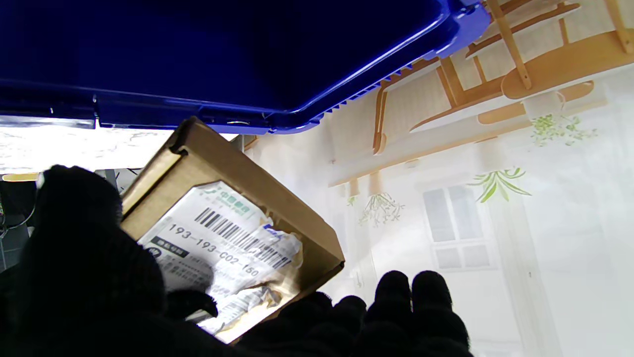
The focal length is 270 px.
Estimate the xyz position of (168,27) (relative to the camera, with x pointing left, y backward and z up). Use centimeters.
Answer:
(11.3, -21.2, 12.8)

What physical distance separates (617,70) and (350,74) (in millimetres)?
427

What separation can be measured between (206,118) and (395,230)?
422mm

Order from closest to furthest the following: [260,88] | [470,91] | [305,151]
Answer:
1. [260,88]
2. [470,91]
3. [305,151]

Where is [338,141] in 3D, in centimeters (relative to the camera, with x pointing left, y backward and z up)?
(-6.8, -67.0, 11.9)

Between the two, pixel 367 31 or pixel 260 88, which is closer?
pixel 367 31

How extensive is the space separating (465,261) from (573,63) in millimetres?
344

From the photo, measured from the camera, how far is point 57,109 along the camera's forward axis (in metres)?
0.166

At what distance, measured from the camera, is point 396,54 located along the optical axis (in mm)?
201

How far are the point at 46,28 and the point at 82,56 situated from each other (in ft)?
0.071

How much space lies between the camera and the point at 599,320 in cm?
37.3

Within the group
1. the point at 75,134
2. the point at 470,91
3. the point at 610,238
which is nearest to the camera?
the point at 610,238

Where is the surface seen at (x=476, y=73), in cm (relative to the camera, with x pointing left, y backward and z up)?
(-29.0, -47.3, 20.4)

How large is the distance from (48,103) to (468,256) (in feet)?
1.830

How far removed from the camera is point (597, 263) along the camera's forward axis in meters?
0.381

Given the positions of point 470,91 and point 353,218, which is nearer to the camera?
point 470,91

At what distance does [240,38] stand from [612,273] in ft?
1.862

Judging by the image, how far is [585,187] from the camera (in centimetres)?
38.8

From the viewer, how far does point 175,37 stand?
8.43 inches

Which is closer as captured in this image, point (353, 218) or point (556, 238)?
point (556, 238)

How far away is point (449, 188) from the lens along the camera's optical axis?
1.584ft

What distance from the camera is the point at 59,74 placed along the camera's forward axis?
0.162m

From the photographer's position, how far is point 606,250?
1.233ft
